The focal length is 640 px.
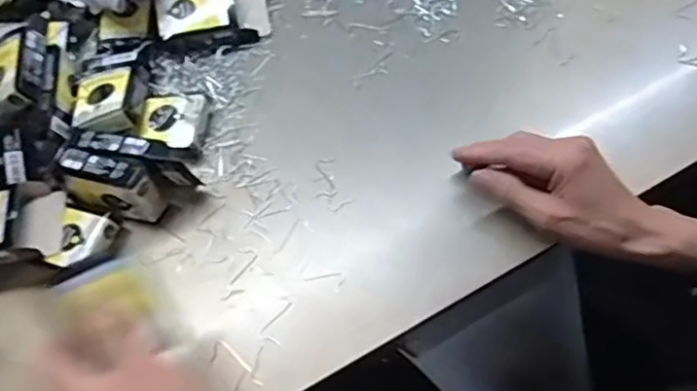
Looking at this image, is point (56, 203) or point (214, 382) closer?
point (214, 382)

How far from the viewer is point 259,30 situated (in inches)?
23.37

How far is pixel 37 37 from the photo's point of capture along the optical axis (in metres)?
0.535

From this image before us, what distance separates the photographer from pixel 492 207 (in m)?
0.493

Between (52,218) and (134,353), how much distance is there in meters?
0.190

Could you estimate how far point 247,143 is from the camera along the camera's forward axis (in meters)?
0.544

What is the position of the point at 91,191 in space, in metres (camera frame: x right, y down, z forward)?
(-0.197, -0.003, 0.494)

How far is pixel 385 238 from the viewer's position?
49.3 cm

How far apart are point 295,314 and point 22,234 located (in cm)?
21.7

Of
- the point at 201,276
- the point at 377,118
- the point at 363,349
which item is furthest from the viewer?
the point at 377,118

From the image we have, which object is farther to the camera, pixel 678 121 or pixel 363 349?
pixel 678 121

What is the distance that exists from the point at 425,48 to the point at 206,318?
0.300 metres

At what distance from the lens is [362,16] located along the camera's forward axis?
600mm

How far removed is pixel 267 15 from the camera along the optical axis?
59.7 cm

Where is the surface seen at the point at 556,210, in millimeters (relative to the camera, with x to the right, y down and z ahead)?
(139, 10, 430)

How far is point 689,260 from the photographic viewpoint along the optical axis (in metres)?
0.420

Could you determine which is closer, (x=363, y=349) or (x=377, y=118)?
(x=363, y=349)

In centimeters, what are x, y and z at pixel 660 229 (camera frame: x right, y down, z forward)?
(20.5, 2.2, 42.4)

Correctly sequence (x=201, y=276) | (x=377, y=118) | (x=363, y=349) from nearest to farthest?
(x=363, y=349) < (x=201, y=276) < (x=377, y=118)

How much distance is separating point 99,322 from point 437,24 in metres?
0.385

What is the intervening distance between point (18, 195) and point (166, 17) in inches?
7.86

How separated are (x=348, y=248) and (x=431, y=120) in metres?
0.136

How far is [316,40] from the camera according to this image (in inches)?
23.18
